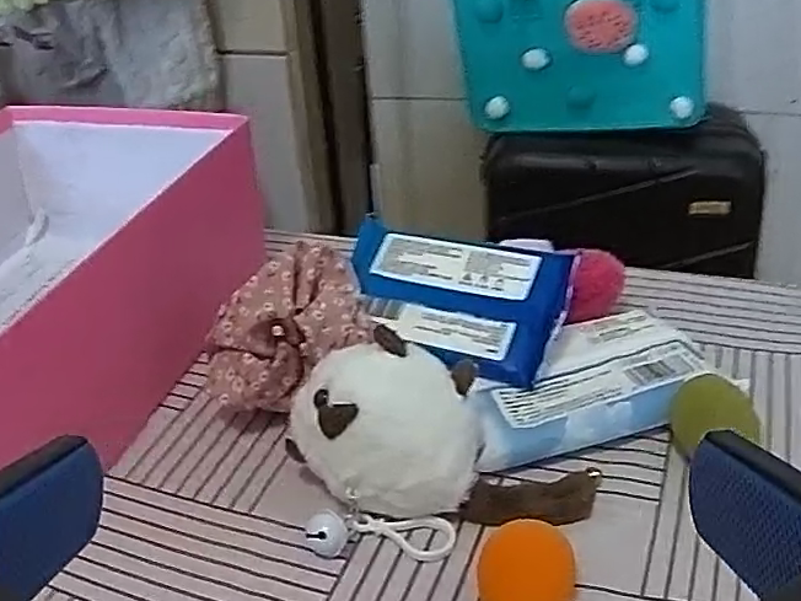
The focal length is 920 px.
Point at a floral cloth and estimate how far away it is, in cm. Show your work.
Pixel: (279, 326)
Endpoints: (210, 397), (348, 271)
Size in pixels = sqrt((348 - 210)^2 + (397 - 271)^2) = 187 px
Physical size ≈ 9.4 cm
Distance from the camera = focal length * physical size / size in pixels = 920 * 9.4 / 187 = 46.2 cm
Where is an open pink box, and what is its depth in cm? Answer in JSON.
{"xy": [109, 332], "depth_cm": 43.2}
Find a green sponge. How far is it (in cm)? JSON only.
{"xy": [710, 408], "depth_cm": 40.7}
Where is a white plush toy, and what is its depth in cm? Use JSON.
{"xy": [387, 429], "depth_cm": 37.9}
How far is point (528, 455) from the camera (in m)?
0.418
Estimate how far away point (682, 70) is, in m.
1.041
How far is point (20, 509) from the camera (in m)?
0.102
